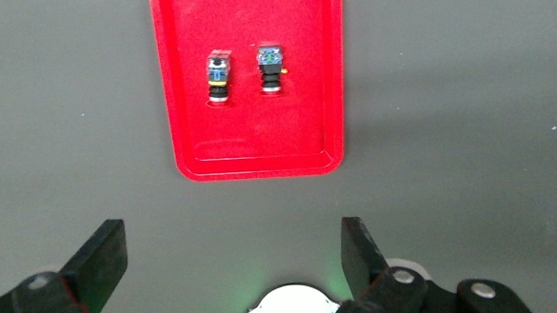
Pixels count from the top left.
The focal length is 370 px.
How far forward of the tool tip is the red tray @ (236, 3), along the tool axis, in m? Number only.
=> 0.391
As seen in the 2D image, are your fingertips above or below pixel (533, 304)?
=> above
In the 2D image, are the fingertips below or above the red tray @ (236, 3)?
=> below
